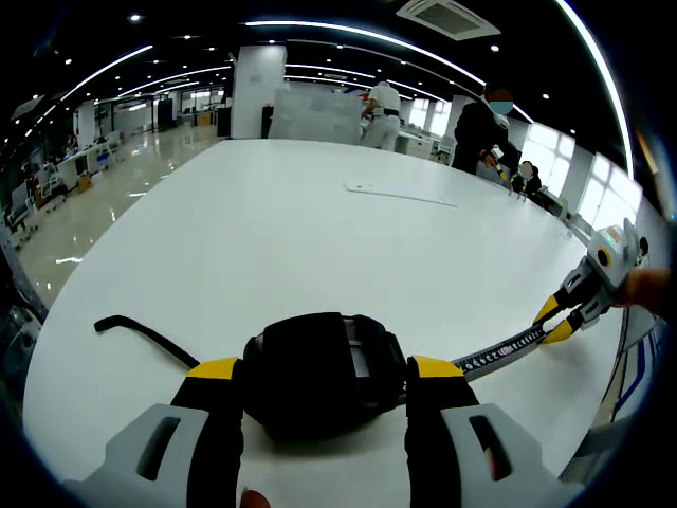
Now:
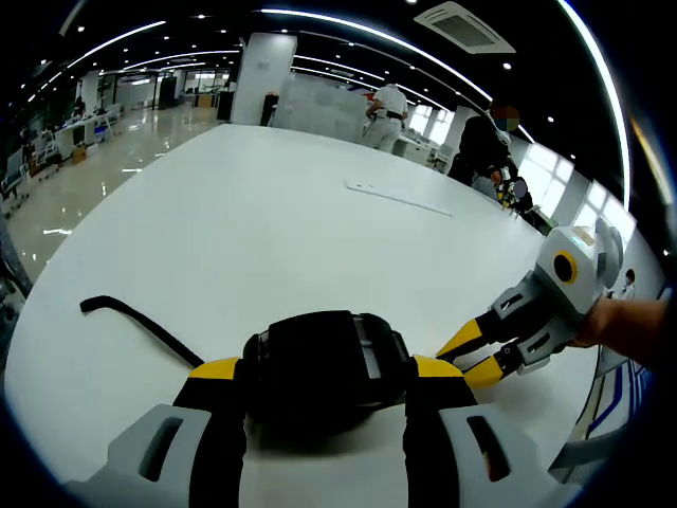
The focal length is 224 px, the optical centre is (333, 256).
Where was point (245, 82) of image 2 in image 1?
[241, 96]
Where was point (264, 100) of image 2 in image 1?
[262, 112]
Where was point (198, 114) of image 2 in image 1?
[198, 133]
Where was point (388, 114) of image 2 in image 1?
[385, 112]
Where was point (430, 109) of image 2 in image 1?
[426, 102]
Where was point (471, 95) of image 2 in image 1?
[464, 83]
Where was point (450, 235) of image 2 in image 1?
[456, 226]
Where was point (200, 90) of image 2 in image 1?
[197, 109]
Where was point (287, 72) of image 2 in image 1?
[280, 82]
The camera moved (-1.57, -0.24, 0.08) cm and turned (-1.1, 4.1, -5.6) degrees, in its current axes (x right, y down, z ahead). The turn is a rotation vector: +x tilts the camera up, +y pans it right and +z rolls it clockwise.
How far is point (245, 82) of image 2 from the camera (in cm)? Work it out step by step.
Same point in image 1: (241, 96)
Lens distortion: too large to triangulate
Estimated depth ≈ 309.5 cm
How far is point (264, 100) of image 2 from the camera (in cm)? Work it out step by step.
Same point in image 1: (262, 112)
Lens distortion: too large to triangulate
Estimated depth ≈ 344.3 cm
